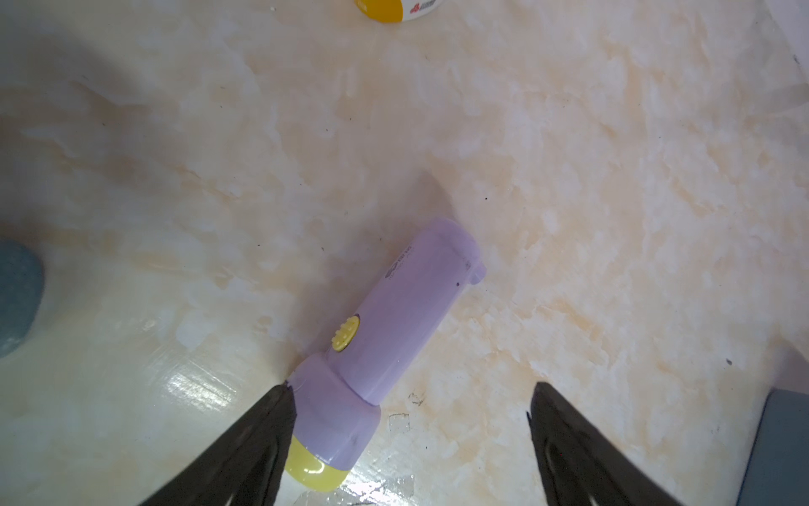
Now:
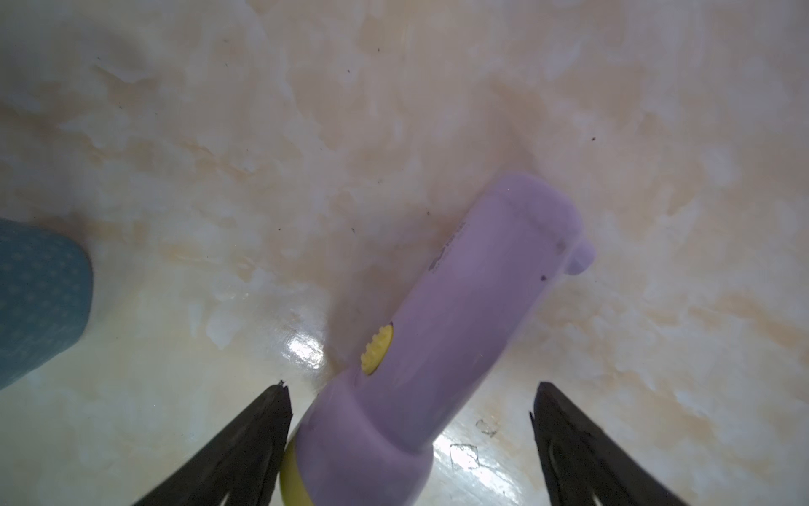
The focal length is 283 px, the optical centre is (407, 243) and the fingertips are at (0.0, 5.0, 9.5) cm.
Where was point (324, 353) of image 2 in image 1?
[290, 349]
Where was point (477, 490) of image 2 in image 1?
[408, 446]
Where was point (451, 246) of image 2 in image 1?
[402, 262]
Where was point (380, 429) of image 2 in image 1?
[353, 388]
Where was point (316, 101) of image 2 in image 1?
[299, 147]
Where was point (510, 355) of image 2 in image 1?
[433, 342]
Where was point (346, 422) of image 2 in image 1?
[326, 384]
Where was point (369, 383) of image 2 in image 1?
[339, 357]
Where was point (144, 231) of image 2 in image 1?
[115, 241]
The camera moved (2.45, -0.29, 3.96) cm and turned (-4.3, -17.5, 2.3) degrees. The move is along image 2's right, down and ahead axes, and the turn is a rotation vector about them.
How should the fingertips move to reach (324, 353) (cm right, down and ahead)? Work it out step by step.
Match in image 1: (290, 349)
Lens distortion: small
Corrected for the turn = (290, 349) rotated by (4.3, 17.5, -2.3) degrees = (387, 321)
Parallax in x = 387 - 324 = 63 px
Pixels from centre = 387 - 407 = -20 px
Depth = (focal length × move right - pixels from centre × move ahead) / parallax = (283 × 2.45 - (-20) × 3.96) / 63 = (693.35 - (-79.2)) / 63 = 772.55 / 63 = 12.3 cm
Right of the camera ≈ -3.6 cm
Down from the camera ≈ 4.5 cm
Offset = (right, down, depth) - fingertips = (-3.6, 4.5, 12.3) - (0.0, 5.0, 9.5) = (-3.6, -0.5, 2.8) cm
Between the fingers? no
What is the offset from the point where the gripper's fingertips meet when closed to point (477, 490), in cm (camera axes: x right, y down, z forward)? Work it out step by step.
Match in image 1: (408, 446)
Lens distortion: small
Corrected for the turn = (408, 446) rotated by (4.3, 17.5, -2.3) degrees = (503, 423)
Parallax in y = 423 - 490 = -67 px
Pixels from centre = 423 - 243 = 180 px
Depth = (focal length × move down - pixels from centre × move ahead) / parallax = (283 × (-0.29) - 180 × 3.96) / (-67) = (-82.07 - 712.8) / (-67) = -794.87 / (-67) = 11.9 cm
Right of the camera ≈ 2.9 cm
Down from the camera ≈ 9.7 cm
Offset = (right, down, depth) - fingertips = (2.9, 9.7, 11.9) - (0.0, 5.0, 9.5) = (2.9, 4.7, 2.4) cm
Between the fingers? no
